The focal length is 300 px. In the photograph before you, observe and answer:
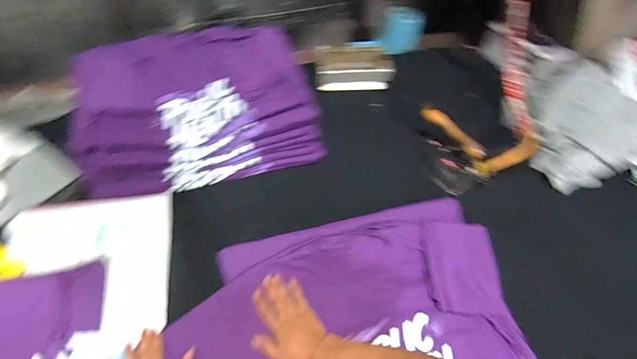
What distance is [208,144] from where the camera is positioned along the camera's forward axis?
0.729m

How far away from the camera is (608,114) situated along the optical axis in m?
0.803

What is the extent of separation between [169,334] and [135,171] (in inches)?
14.39

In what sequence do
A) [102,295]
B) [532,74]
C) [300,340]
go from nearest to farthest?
[300,340] < [102,295] < [532,74]

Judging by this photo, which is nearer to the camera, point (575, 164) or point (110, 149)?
point (110, 149)

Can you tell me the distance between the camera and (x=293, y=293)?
61.0 cm

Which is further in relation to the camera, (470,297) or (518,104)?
(518,104)

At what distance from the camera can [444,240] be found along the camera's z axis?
0.668m

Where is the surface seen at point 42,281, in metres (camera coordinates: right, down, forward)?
(-0.549, 0.203, 0.605)

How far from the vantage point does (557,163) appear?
82.6 centimetres

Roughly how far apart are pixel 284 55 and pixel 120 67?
0.384 m

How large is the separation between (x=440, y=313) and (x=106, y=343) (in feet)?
2.103

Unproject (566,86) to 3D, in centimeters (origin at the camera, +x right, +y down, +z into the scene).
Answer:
(69.7, -26.2, 85.6)

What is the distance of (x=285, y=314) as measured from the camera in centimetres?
58.6

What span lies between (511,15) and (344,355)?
32.99 inches

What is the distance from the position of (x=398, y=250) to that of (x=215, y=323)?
0.397 meters

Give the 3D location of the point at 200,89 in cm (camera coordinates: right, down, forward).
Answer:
(-29.5, -22.3, 75.8)

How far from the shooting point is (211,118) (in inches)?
28.70

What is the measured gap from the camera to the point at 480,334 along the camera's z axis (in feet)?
1.953

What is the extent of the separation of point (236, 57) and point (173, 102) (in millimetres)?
193

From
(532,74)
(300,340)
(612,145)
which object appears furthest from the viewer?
(532,74)

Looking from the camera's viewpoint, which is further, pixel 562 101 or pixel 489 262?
pixel 562 101

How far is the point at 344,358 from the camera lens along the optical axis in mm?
476
